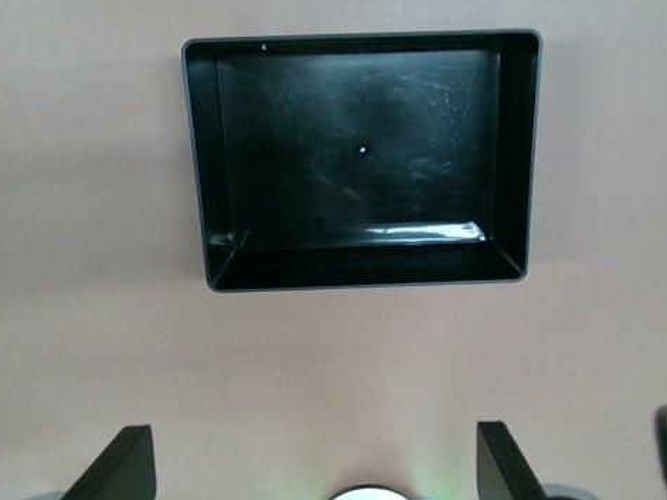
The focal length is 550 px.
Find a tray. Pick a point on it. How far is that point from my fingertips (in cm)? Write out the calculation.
Where the fingertips would meet: at (315, 431), depth ~ 16.4 cm
Tray: at (363, 159), depth ~ 61.1 cm
Ahead = object depth - fingertip depth = 61.1 - 16.4 = 44.7 cm
Right of the fingertips ~ 2.3 cm
Down from the fingertips ~ -14.0 cm
Distance = sqrt(ahead**2 + right**2 + down**2) = sqrt(44.7**2 + 2.3**2 + (-14.0)**2) = 46.9 cm
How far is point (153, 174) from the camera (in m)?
0.614
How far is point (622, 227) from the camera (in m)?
0.634
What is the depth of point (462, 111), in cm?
59.5
